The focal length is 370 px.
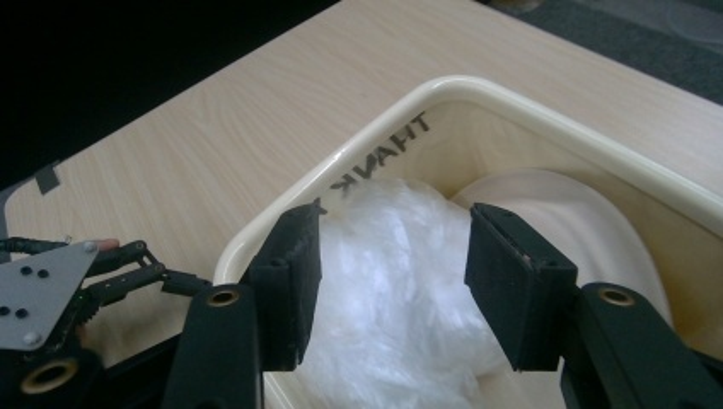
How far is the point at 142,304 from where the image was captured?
0.32 meters

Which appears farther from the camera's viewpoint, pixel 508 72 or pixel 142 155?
pixel 142 155

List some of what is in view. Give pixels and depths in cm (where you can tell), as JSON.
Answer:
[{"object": "bag", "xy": [393, 282]}, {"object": "bin", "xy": [548, 128], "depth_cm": 16.1}]

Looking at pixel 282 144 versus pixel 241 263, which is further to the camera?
pixel 282 144

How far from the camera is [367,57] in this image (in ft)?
1.46

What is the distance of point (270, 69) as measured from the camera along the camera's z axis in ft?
1.53

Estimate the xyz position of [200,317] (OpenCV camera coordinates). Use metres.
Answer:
(-0.027, 0.019, 0.061)

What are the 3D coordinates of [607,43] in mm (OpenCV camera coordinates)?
(851, -555, 1266)

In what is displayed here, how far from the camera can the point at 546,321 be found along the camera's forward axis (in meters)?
0.07

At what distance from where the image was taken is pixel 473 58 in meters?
0.41

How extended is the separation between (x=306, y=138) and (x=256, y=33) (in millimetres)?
360

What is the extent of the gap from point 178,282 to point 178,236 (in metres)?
0.08

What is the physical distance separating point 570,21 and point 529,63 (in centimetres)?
125.3

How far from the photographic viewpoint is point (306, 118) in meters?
0.41

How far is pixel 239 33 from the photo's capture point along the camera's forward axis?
645 millimetres

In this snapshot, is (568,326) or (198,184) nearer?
(568,326)

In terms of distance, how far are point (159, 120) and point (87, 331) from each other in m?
0.26

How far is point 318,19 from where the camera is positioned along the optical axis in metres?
0.51
